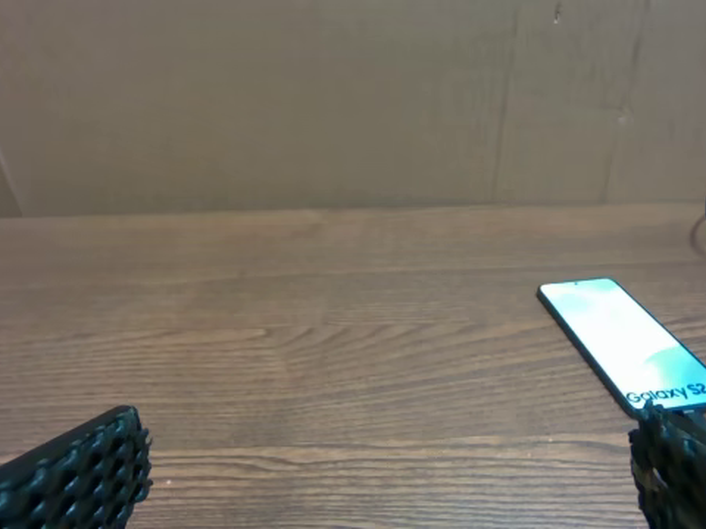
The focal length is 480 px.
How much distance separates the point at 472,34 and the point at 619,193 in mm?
287

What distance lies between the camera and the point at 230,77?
0.564 metres

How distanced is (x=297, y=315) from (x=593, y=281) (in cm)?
27.2

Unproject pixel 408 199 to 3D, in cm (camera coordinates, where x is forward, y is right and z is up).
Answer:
(63.1, 7.4, 8.6)

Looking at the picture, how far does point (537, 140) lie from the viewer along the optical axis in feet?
1.915

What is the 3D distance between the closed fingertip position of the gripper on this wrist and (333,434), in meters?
0.224

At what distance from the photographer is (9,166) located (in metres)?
0.639

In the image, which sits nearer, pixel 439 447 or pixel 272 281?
pixel 439 447

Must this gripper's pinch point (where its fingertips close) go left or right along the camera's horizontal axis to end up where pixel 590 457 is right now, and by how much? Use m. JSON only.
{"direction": "right", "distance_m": 0.140}

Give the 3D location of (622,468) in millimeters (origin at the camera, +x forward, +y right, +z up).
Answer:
(272, 159, -120)

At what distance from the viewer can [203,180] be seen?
0.630 m

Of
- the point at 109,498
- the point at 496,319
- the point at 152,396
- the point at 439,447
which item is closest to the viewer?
the point at 109,498

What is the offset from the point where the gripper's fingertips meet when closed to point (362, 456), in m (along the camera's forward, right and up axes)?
(0.195, 0.002, -0.083)

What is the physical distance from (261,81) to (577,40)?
36.5 cm

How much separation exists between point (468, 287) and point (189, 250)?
1.002ft

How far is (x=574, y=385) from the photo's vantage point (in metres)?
0.331

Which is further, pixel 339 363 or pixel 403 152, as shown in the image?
pixel 403 152

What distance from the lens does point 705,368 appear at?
0.327 m

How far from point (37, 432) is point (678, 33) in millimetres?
712

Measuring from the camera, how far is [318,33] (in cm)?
53.5

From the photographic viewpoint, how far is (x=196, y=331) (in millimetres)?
409

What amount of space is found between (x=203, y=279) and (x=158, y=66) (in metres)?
0.270

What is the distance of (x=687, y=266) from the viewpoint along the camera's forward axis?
18.32 inches

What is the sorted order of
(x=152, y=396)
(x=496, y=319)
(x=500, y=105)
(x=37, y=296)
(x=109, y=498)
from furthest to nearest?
(x=500, y=105), (x=37, y=296), (x=496, y=319), (x=152, y=396), (x=109, y=498)

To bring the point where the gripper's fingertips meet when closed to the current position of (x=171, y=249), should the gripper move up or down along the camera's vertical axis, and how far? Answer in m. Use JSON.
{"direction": "up", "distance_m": 0.051}

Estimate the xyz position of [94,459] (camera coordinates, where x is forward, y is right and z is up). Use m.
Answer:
(0.071, -0.037, -0.028)

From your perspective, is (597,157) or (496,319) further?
(597,157)
